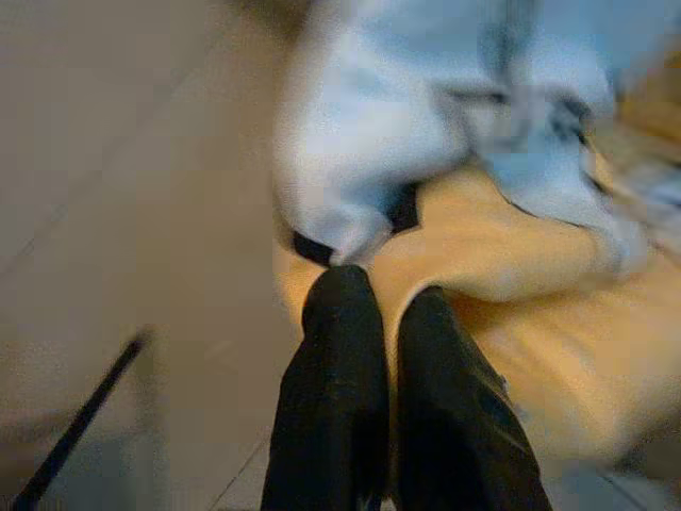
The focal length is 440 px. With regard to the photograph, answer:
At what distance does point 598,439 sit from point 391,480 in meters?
0.061

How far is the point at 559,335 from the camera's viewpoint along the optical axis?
106mm

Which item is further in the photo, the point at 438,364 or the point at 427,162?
the point at 427,162

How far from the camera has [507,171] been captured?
12.8 cm

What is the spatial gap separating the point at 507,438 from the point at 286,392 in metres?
0.031

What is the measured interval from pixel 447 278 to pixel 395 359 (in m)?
0.024

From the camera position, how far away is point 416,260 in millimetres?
93

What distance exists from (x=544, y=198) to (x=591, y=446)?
0.066 metres

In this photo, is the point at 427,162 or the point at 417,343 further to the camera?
the point at 427,162

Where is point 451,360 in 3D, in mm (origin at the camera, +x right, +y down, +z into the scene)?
(15, 15, 64)

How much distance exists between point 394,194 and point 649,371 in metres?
0.077

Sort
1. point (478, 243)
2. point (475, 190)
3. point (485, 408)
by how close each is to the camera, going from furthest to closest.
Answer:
1. point (475, 190)
2. point (478, 243)
3. point (485, 408)

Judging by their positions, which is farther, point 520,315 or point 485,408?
point 520,315

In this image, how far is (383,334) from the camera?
2.87 inches

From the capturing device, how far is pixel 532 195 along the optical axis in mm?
126

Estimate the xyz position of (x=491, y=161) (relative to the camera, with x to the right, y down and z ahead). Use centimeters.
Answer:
(4.3, -2.9, 13.0)

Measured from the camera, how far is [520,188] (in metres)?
0.127

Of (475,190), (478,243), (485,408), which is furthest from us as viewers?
(475,190)

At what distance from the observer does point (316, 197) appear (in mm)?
117

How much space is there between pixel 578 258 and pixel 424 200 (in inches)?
1.65

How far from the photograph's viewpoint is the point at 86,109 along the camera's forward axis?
870 mm

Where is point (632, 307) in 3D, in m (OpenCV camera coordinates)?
(0.075, 0.013, 0.114)

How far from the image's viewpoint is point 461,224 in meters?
0.110
